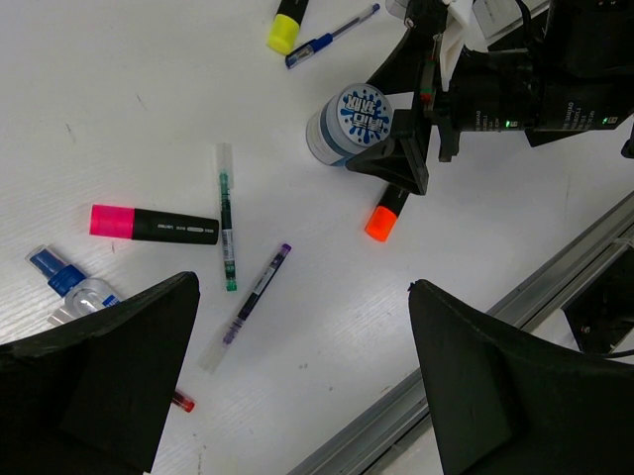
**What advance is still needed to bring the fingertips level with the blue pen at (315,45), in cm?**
34.4

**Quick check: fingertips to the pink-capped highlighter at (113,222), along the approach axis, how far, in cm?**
13.1

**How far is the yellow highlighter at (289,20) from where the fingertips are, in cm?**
34.6

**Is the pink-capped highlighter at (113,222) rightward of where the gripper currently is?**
no

